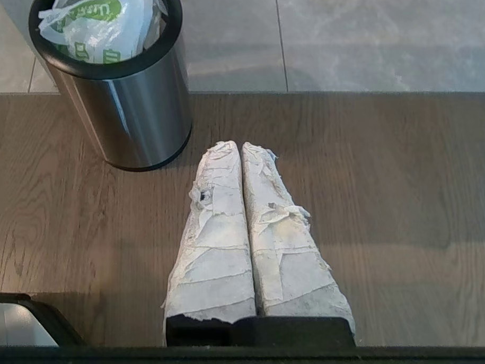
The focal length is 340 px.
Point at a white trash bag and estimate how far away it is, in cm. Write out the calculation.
Pixel: (98, 20)
Edge pixels: (40, 23), (158, 23)
Size in pixels = 158 − 40 = 118 px
Actual size ≈ 15.2 cm
Depth = focal length × actual size ÷ size in pixels = 340 × 15.2 ÷ 118 = 43.8 cm
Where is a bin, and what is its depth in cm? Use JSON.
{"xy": [126, 95], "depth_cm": 48.1}
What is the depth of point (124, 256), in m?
0.674
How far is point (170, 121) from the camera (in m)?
0.620
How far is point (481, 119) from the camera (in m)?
0.810
